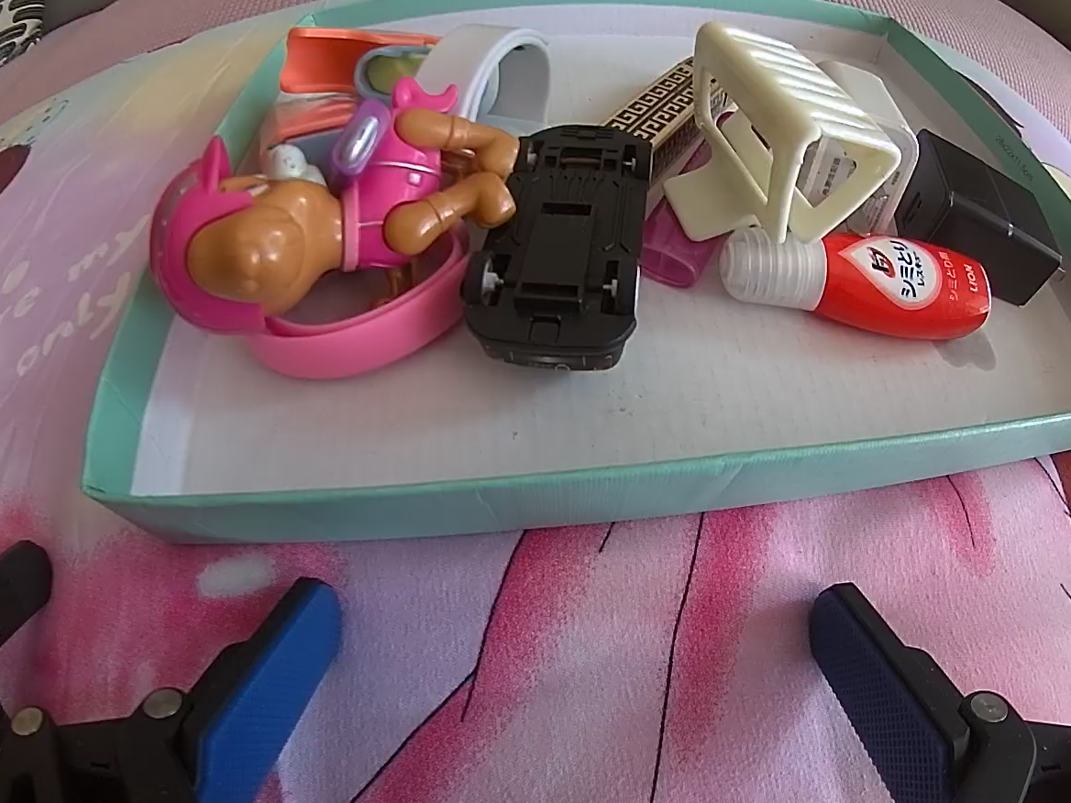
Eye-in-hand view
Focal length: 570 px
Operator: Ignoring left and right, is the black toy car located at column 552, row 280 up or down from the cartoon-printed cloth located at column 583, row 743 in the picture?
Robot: up
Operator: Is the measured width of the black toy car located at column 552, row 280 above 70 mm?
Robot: No.
